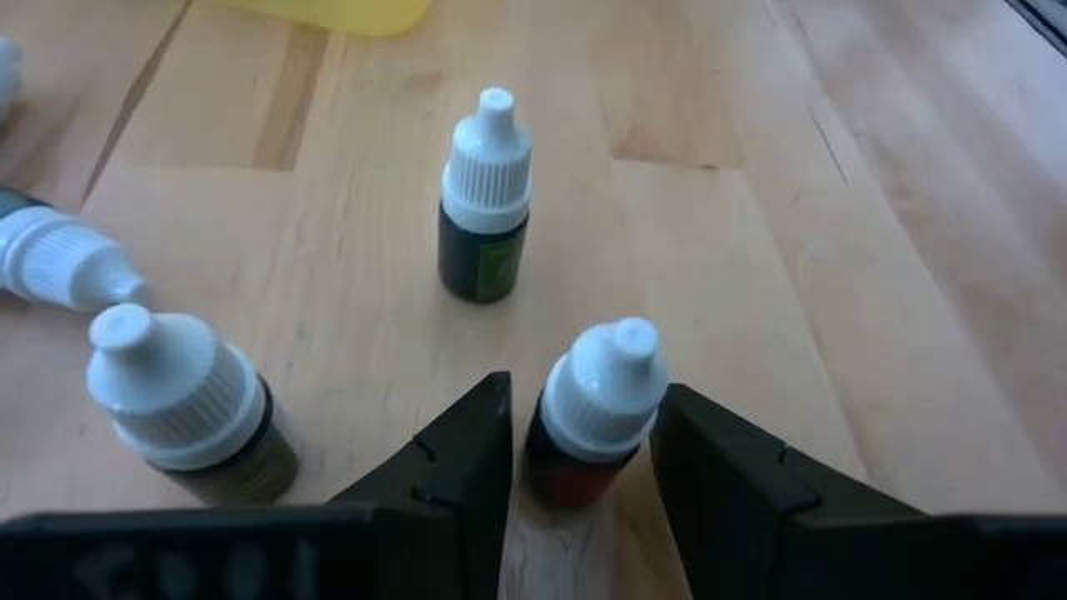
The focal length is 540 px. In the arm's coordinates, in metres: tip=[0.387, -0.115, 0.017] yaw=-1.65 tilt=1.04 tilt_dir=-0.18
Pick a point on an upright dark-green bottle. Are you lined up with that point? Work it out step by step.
Upright dark-green bottle: pixel (484, 199)
Going straight down, the gripper lands at: (580, 414)
Error right in the image ≈ -0.025 m
Error up in the image ≈ 0.024 m
Image right, in the arm's axes = (cos(yaw), sin(yaw)) = (cos(-1.65), sin(-1.65)) = (-0.079, -0.997)
Image up, in the arm's axes = (-sin(yaw), cos(yaw)) = (0.997, -0.079)
Move = error right × image right + error up × image up = -0.025 × (-0.079, -0.997) + 0.024 × (0.997, -0.079) = (0.026, 0.023) m
Target = tip + move = (0.387, -0.115) + (0.026, 0.023) = (0.413, -0.092) m
Distance to move = √(0.026² + 0.023²) = 0.035 m
Lined up (within 0.02 m)? 0.035 ≥ 0.02, so no
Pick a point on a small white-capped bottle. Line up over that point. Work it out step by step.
Small white-capped bottle: pixel (594, 415)
Going straight down, the gripper lands at: (580, 414)
Error right in the image ≈ -0.007 m, after correcting for the viewing angle (in raw pixels, the point is right of the landing spot)
Error up in the image ≈ -0.019 m
Image right, in the arm's axes = (cos(yaw), sin(yaw)) = (cos(-1.65), sin(-1.65)) = (-0.079, -0.997)
Image up, in the arm's axes = (-sin(yaw), cos(yaw)) = (0.997, -0.079)
Move = error right × image right + error up × image up = -0.007 × (-0.079, -0.997) + (-0.019) × (0.997, -0.079) = (-0.018, 0.008) m
Target = tip + move = (0.387, -0.115) + (-0.018, 0.008) = (0.369, -0.107) m
Distance to move = √((-0.018)² + 0.008²) = 0.01970 m
Lined up before moving (within 0.02 m)? 0.01970 < 0.02, so yes
